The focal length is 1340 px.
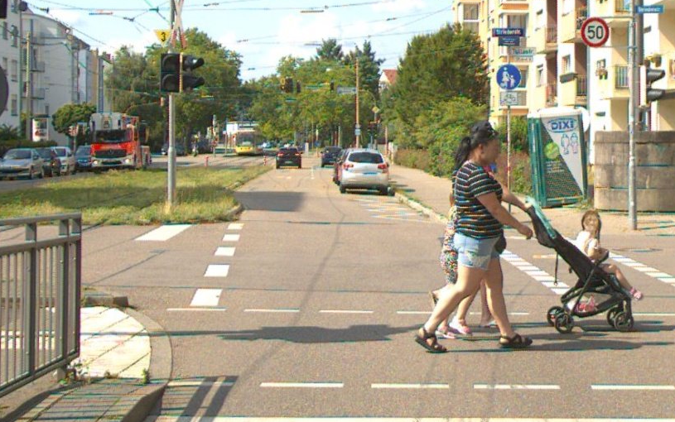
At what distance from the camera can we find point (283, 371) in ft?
29.6

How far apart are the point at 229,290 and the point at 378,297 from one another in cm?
174

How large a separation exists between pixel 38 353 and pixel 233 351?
2517 mm

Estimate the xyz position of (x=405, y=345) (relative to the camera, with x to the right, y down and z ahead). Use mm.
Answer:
(513, 968, 10159)

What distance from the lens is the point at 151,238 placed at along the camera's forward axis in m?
21.9

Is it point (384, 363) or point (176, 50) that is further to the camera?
point (176, 50)

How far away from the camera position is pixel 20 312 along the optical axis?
7.28 meters

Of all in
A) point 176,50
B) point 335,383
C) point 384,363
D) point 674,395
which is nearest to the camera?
point 674,395

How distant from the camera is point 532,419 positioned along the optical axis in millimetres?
7378

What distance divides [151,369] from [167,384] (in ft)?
0.92

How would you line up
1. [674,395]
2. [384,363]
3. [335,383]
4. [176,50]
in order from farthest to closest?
[176,50] → [384,363] → [335,383] → [674,395]

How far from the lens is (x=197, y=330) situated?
1101 centimetres

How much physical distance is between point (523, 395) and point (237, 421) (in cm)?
174

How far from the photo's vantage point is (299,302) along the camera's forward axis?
42.8 ft

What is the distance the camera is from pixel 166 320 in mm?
11807

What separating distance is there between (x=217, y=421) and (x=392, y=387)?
138 cm

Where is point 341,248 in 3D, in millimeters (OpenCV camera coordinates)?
(68, 542, 20490)

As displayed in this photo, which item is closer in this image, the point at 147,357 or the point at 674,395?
the point at 674,395

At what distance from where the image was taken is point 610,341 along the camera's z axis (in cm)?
1032

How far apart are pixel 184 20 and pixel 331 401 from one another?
19.9 metres

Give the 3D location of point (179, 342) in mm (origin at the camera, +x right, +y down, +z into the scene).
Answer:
(-1183, 943, 10257)

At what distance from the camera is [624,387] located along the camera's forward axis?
8281mm
